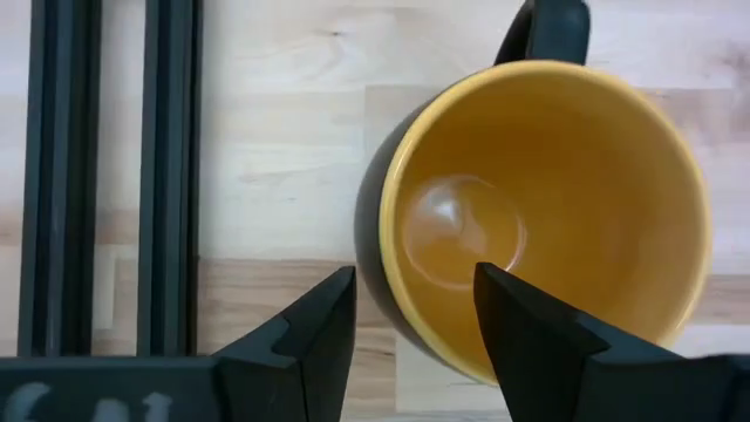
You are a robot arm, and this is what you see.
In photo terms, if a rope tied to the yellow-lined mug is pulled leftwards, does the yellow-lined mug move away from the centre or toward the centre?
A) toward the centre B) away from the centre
A) toward the centre
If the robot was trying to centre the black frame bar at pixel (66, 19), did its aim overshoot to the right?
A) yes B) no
A) yes
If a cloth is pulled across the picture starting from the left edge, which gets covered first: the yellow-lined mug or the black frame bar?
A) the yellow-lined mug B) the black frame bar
B) the black frame bar
